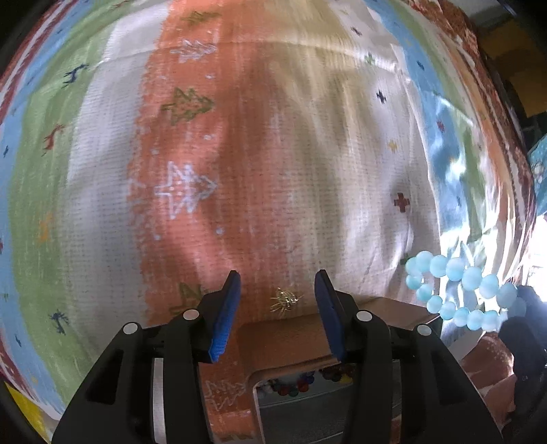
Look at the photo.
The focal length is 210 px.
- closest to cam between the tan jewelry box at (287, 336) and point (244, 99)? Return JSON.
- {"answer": "tan jewelry box at (287, 336)"}
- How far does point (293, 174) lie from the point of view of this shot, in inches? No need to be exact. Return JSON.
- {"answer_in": 6}
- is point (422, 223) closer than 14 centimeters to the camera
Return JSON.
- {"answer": false}
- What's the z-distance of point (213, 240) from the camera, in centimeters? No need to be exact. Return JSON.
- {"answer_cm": 14}
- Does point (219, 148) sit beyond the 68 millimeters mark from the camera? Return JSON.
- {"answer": true}
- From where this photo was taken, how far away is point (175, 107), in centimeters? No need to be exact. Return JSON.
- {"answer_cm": 13}
